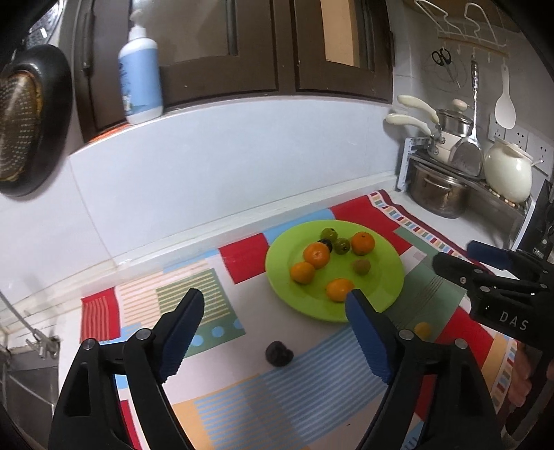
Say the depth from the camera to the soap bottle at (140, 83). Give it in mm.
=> About 185 millimeters.
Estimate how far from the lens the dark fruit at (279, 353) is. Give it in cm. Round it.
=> 20 centimeters from the camera.
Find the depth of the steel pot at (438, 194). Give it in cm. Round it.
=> Estimated at 41 centimeters.
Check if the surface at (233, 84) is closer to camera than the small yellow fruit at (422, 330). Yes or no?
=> no
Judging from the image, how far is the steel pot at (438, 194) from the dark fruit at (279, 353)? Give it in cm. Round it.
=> Around 51 centimeters, point to point.
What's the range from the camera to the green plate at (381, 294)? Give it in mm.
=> Close to 262 millimeters.
